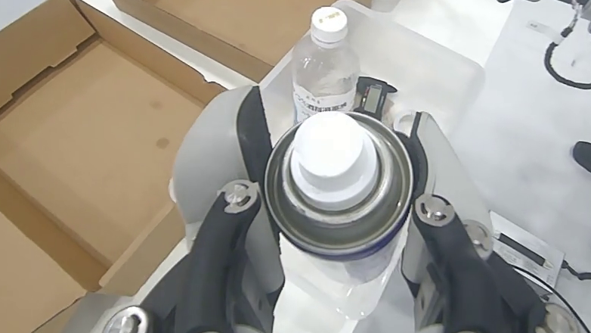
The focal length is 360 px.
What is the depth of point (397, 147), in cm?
11.4
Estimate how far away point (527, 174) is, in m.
1.26
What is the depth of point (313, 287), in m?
0.29
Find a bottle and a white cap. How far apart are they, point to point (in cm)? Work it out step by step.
Bottle: at (323, 60), depth ≈ 31.7 cm
White cap: at (333, 154), depth ≈ 9.8 cm
Gap in the image plane ≈ 6.2 cm
Depth gap = 31.7 − 9.8 = 21.9 cm
Distance = √(gap in the image plane² + depth gap²) = √(6.2² + 21.9²) = 22.8 cm
